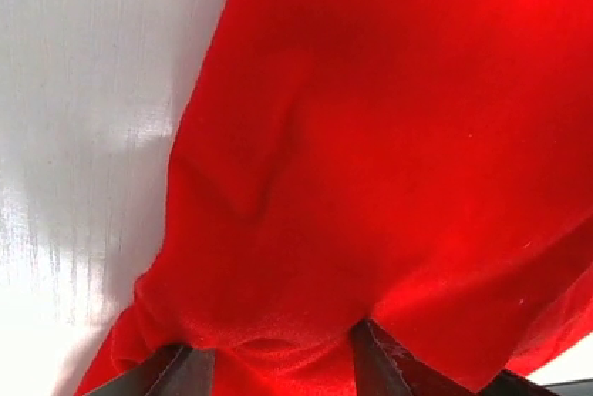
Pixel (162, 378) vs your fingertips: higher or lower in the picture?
lower
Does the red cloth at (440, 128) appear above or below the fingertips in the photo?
above
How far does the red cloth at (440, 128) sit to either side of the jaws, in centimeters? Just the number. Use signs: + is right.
3.7
